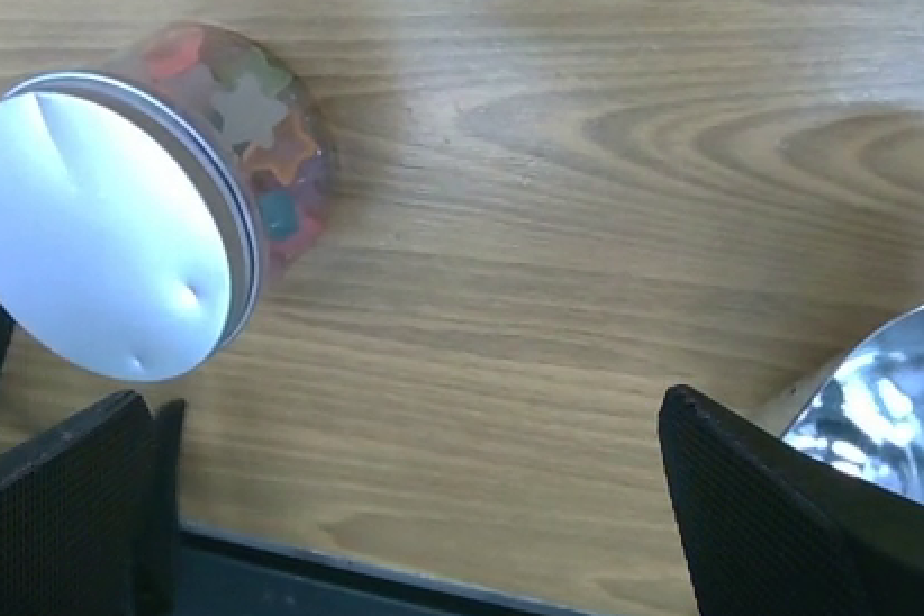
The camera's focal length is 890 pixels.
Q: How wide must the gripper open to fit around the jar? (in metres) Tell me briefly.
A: I'd say 0.103 metres.
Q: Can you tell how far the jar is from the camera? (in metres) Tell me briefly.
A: 0.210 metres, roughly.
